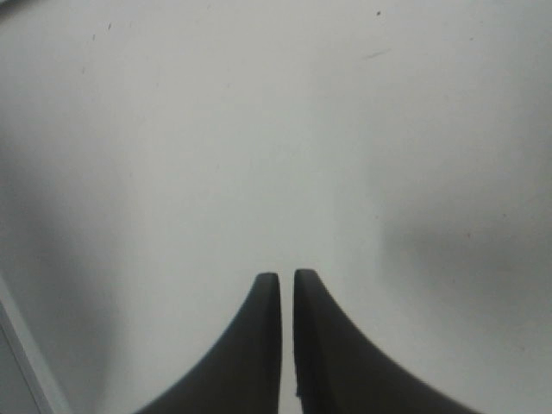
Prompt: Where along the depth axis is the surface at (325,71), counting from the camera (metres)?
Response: 0.190 m

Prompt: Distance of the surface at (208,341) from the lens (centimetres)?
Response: 21.1 cm

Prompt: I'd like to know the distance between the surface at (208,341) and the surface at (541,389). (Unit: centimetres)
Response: 14.0 cm

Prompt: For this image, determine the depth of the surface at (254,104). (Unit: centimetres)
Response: 20.5 cm

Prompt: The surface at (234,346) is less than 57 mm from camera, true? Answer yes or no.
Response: No

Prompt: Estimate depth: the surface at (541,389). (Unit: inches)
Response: 6.1 in

